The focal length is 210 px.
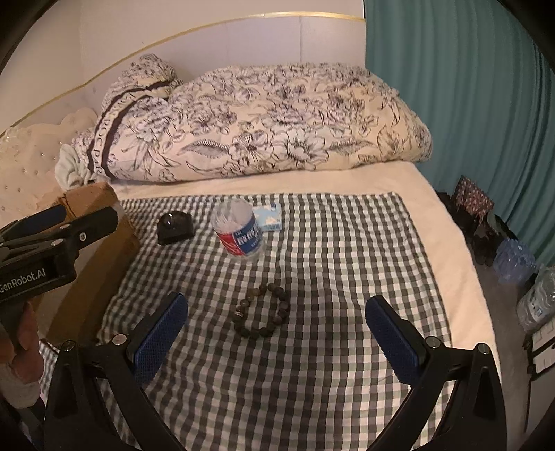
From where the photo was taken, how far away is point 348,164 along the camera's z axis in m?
0.494

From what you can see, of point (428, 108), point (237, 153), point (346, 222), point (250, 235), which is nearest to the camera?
point (250, 235)

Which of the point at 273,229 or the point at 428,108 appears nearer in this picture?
the point at 273,229

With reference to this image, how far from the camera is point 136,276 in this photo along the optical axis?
317 mm

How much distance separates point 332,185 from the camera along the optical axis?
0.462 m

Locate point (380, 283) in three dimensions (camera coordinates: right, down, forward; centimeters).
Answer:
(14.7, 7.2, 27.5)

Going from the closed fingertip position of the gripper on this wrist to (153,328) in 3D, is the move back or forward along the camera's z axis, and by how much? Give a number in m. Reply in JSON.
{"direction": "back", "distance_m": 0.057}

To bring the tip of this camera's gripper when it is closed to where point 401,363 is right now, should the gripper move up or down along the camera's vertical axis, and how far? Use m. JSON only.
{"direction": "down", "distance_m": 0.017}

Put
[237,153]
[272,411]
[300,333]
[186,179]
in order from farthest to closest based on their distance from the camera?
[186,179]
[237,153]
[300,333]
[272,411]

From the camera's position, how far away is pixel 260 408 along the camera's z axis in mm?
176

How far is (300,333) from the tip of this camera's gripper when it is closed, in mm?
144

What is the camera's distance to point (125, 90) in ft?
1.765

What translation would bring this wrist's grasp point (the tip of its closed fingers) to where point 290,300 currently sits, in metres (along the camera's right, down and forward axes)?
(0.017, 0.054, 0.149)

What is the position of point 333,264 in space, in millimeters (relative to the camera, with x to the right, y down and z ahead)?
(85, 47, 313)

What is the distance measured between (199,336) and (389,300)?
0.852 ft

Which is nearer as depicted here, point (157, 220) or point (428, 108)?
point (157, 220)

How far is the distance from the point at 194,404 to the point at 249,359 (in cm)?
9.3

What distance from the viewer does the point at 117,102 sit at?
463mm

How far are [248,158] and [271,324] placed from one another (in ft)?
1.209

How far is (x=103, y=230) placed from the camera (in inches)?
4.10

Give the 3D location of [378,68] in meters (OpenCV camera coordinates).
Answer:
(0.549, -0.891, 0.804)

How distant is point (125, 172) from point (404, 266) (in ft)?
2.326

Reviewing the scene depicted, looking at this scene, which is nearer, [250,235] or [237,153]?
[250,235]

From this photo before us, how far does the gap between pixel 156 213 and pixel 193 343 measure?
0.318m

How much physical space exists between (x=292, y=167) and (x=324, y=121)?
0.471ft

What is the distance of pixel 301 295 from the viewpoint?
28.2 centimetres

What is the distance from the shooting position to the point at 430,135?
0.532 m
